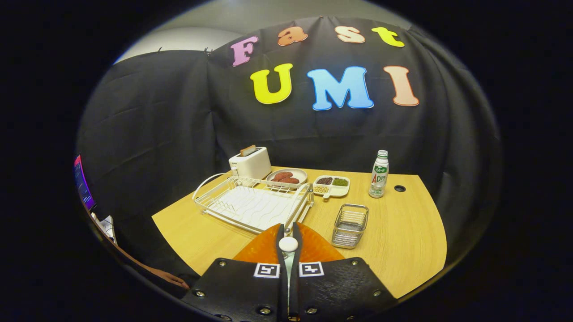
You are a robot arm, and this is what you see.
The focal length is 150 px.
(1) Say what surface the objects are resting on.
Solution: They are resting on a light wooden table.
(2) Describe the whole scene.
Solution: A wooden table stands in front of a black curtain with colorful letters spelling "Fast UMI" on it. On the table are a white rack, a white toaster, a plate of reddish-brown food, a small divided tray, a wire basket and a white and green bottle. A dark gripper with orange parts reaches in from the bottom of the view.
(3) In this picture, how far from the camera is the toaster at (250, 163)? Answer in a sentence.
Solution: The distance from the camera to the toaster at (250, 163) is 66.0 cm.
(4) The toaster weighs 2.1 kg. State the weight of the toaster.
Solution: 2.1 kg
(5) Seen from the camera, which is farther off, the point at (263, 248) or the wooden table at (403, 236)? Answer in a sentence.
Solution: Of the point at (263, 248) and the wooden table at (403, 236), the more remote from the camera is the wooden table.
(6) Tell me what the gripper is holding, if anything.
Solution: The gripper doesn't appear to be holding any of the items on the table.
